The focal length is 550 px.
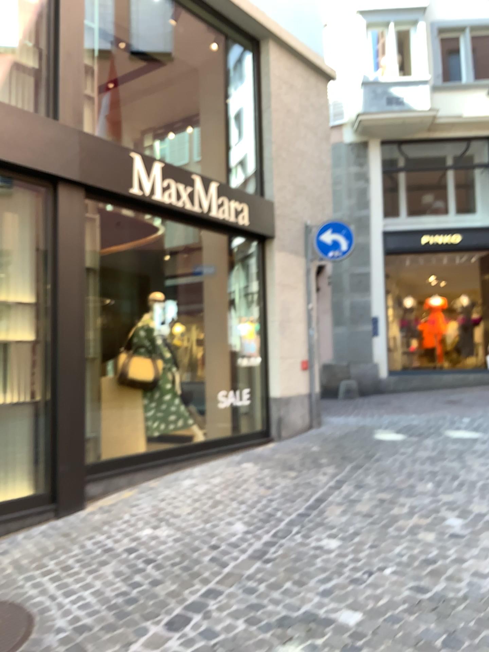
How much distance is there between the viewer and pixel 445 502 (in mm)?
3992

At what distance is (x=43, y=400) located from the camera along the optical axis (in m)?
4.33

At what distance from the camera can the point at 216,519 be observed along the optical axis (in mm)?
4031

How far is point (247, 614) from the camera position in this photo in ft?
8.93

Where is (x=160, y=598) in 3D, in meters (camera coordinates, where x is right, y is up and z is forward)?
(-0.45, -1.47, 2.95)

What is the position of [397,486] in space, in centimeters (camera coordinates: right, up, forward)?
(123, -132, 448)

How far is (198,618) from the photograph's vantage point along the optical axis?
8.93 ft

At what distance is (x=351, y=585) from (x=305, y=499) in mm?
1473

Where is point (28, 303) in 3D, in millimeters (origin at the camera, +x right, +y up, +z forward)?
(-1691, 163, 4289)

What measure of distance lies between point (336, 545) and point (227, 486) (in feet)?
5.07

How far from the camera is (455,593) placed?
2703 mm

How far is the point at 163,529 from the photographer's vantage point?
388 centimetres

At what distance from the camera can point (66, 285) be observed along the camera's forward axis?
448 centimetres

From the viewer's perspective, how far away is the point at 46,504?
14.4 ft

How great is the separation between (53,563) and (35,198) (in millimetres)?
2714
